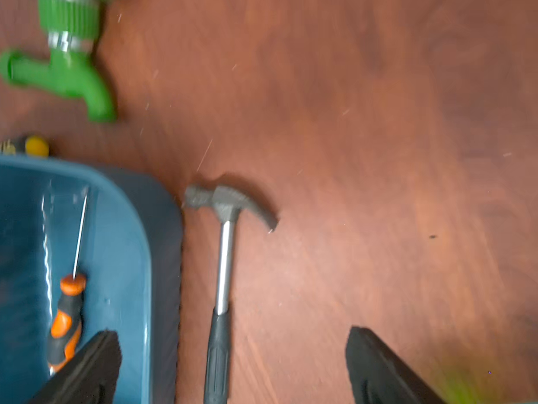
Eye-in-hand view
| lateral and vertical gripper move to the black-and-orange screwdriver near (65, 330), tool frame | left: 15 cm; down: 12 cm |
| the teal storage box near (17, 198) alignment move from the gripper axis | left: 19 cm; down: 3 cm |
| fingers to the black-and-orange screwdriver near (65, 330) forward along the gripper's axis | 10 cm |
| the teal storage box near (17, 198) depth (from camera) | 24 cm |
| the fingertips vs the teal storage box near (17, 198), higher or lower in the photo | lower |
